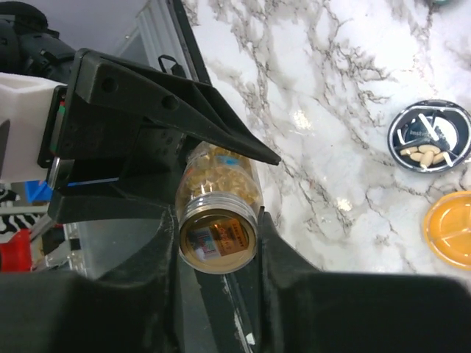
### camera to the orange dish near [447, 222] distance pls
About 0.286 m

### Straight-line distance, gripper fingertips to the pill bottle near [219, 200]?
About 0.013 m

